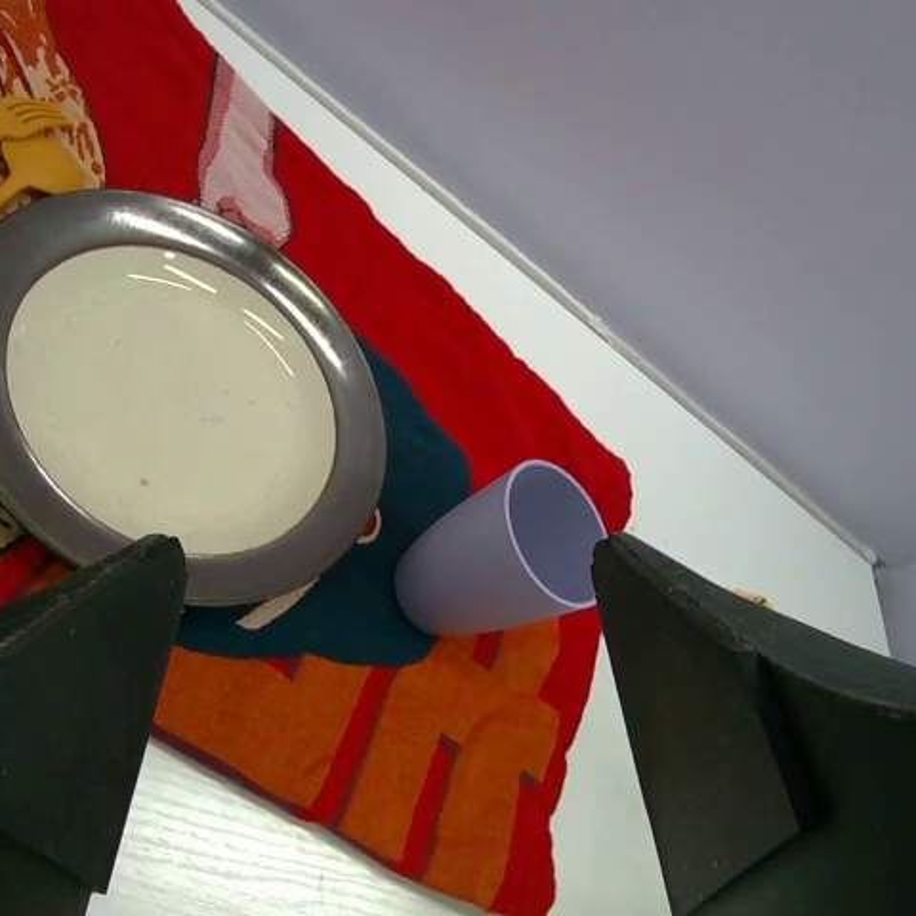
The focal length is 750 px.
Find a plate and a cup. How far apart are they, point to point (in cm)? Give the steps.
Plate: at (62, 228), depth ≈ 34.9 cm
Cup: at (502, 562), depth ≈ 35.3 cm
Offset across the image ≈ 26.1 cm
Depth offset = 35.3 − 34.9 = 0.4 cm
Straight-line distance = √(offset across the image² + depth offset²) = √(26.1² + 0.4²) = 26.1 cm
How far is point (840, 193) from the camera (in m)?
0.597
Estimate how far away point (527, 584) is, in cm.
35.0
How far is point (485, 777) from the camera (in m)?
0.404
